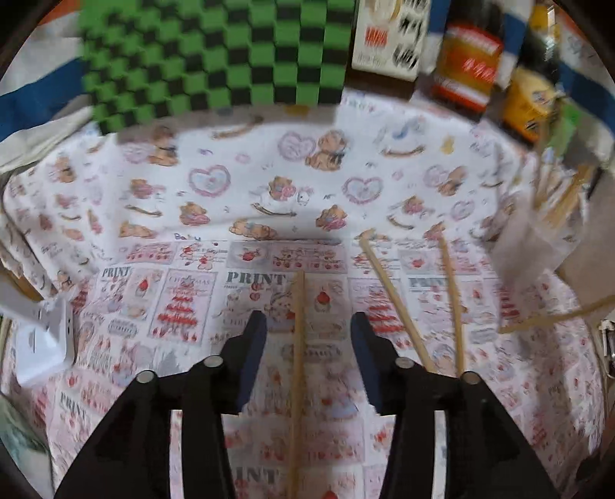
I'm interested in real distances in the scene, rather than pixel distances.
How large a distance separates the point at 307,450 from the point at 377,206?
214mm

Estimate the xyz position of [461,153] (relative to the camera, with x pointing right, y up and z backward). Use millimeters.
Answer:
(142, 94, -167)

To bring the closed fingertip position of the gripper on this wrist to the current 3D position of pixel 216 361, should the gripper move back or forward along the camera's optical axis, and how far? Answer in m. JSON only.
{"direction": "back", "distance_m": 0.058}

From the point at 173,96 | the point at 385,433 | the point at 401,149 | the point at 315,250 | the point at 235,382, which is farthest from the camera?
the point at 315,250

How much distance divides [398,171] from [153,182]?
0.21 metres

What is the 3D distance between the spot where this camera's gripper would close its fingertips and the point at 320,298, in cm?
7.1

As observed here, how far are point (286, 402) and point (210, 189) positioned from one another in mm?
176

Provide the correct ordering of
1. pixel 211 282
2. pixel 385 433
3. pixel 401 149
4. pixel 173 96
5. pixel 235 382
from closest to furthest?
pixel 235 382
pixel 173 96
pixel 385 433
pixel 401 149
pixel 211 282

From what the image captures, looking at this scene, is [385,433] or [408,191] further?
[408,191]

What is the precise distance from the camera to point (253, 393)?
0.14 m

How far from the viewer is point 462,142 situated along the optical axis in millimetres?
158

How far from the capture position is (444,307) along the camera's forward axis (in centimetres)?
19.8

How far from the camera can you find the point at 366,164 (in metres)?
0.18

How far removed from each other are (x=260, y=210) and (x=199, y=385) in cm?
16.9

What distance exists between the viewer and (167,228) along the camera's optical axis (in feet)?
0.68

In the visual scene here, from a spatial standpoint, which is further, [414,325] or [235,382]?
[414,325]

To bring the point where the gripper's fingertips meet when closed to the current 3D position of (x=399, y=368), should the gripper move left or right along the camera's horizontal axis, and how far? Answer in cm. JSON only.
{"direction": "right", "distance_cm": 3.3}

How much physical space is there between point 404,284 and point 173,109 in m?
0.24

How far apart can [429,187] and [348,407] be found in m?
0.20

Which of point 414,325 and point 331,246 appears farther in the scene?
point 331,246

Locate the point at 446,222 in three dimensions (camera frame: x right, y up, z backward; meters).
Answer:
(0.165, 0.040, -0.239)

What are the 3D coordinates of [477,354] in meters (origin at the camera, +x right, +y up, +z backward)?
(0.161, -0.093, -0.164)

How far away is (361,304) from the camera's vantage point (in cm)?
19.8

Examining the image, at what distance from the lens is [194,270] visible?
20.9 centimetres

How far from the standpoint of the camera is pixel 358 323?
0.11 metres

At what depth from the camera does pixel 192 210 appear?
0.645 feet

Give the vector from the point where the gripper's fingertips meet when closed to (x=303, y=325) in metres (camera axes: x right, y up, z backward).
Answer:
(-0.002, -0.020, -0.052)
